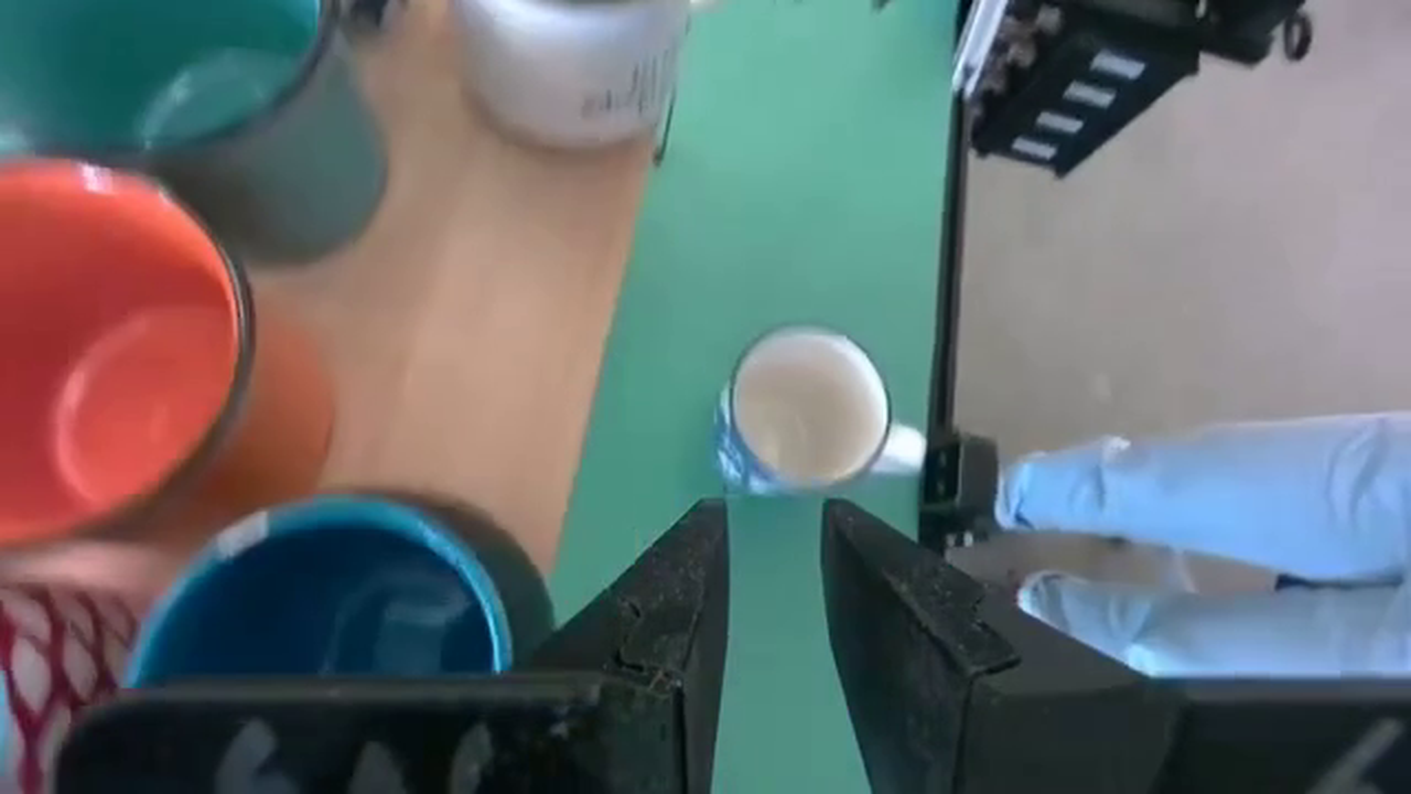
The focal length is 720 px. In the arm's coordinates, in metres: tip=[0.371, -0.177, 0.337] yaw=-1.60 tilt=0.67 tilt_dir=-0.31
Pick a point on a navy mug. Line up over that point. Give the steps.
Navy mug: at (331, 607)
Where the gripper would land: (612, 595)
Offset right in the image ~ -0.108 m
Offset up in the image ~ -0.010 m
Image right, in the arm's axes = (cos(yaw), sin(yaw)) = (cos(-1.60), sin(-1.60)) = (-0.029, -1.000)
Image up, in the arm's axes = (-sin(yaw), cos(yaw)) = (1.000, -0.029)
Move = offset right * image right + offset up * image up = -0.108 * (-0.029, -1.000) + (-0.010) * (1.000, -0.029) = (-0.007, 0.108) m
Goal = tip + move = (0.371, -0.177) + (-0.007, 0.108) = (0.364, -0.069) m
Distance to move = sqrt((-0.007)**2 + 0.108**2) = 0.108 m
Lined up already (within 0.02 m)? 0.108 >= 0.02, so no
